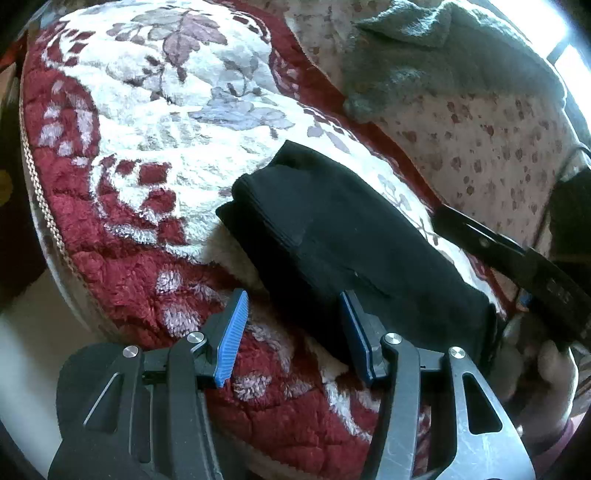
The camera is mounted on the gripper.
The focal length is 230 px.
Please report the distance between the lens and pixel (x=440, y=106). (in inches) A rough figure will do. -> 14
Distance of pixel (x=347, y=253) from the lens? (in inches) A rough figure will do. -> 6
depth of the black pants located at (x=343, y=236)
(in inches) A rough figure will do. -> 6
Please tell me the depth of the red-and-white floral blanket located at (x=155, y=122) as seen from the camera. (in inches) A rough figure will do. -> 7
Can you estimate how far the red-and-white floral blanket located at (x=155, y=122) is from pixel (x=440, y=106)? (in inches) A rough figure will do. -> 20
Measured from the camera, is pixel (x=258, y=205) farther than pixel (x=227, y=274)? Return a boolean. -> False
Based on this photo, what's the distance between pixel (x=360, y=156) and the black pants located at (x=343, y=236)? (in inches) A rough figure will do. -> 8
